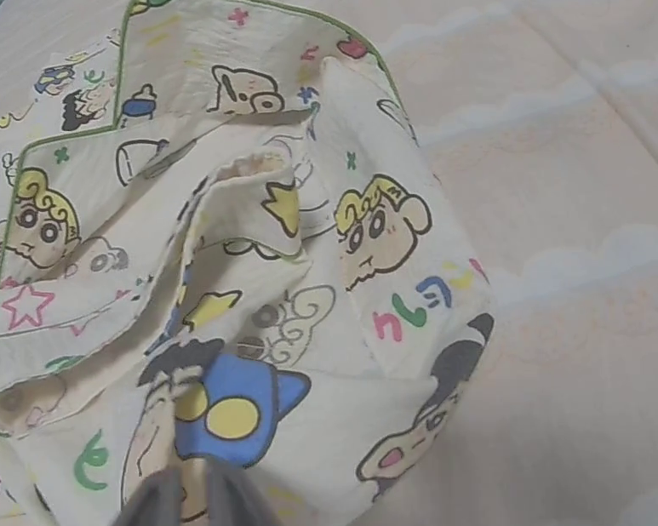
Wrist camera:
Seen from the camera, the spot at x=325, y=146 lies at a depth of 184 mm.
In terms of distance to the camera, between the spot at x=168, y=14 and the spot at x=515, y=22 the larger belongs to the spot at x=515, y=22.
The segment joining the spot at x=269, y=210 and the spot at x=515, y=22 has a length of 172 mm.
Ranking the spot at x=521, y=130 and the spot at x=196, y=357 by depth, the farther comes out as the spot at x=521, y=130.
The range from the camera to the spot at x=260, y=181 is 139 mm.
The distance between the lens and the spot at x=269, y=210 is 150 mm.
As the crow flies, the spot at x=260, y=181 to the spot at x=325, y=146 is 54 mm.
